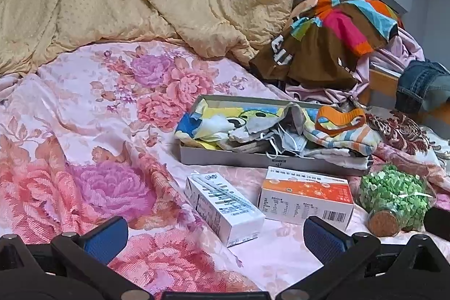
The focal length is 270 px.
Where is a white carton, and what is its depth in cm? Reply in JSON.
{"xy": [223, 208], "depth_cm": 32.0}
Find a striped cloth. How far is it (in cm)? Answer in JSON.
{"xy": [347, 139], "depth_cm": 39.7}
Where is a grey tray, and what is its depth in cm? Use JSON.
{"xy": [249, 158], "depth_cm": 45.1}
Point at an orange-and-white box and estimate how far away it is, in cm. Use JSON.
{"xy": [307, 199], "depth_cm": 33.5}
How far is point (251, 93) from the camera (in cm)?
72.0
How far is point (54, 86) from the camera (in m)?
0.539
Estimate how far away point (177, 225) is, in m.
0.284
